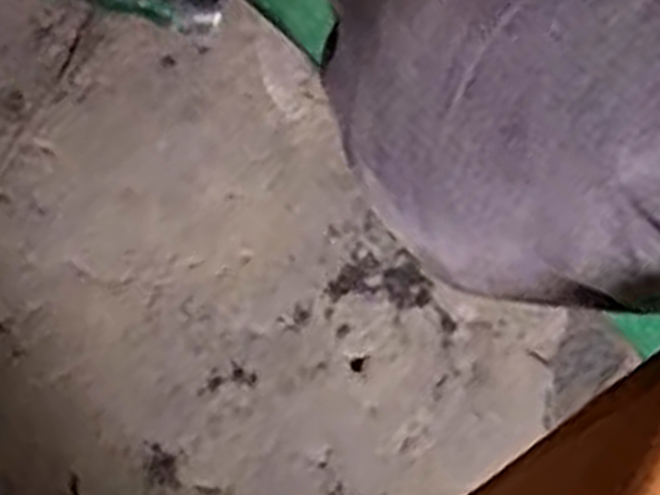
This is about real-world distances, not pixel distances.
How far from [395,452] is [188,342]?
0.14 meters

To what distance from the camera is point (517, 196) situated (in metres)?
0.32

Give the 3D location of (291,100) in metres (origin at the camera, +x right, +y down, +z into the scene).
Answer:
(-0.024, -0.090, 0.725)

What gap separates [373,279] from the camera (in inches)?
27.96

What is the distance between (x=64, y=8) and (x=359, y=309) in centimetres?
26.1

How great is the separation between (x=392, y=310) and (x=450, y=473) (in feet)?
0.33

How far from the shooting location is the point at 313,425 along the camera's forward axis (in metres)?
0.69

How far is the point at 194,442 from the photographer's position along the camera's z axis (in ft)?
2.25

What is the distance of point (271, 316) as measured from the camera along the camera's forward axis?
702 mm

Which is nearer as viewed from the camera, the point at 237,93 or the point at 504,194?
the point at 504,194

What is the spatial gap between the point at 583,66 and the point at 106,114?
1.526ft

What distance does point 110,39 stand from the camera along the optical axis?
28.70 inches

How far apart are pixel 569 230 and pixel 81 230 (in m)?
0.43

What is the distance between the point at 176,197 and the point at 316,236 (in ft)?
0.29

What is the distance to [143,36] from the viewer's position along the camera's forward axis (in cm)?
73.0

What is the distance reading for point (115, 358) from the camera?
0.69 meters

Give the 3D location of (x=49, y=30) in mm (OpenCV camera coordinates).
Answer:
(-174, -135, 721)

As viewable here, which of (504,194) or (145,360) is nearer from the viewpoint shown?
(504,194)

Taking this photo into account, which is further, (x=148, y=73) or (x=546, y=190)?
(x=148, y=73)

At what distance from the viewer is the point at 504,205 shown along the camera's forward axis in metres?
0.32

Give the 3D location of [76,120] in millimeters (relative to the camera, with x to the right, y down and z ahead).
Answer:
(-155, -78, 713)
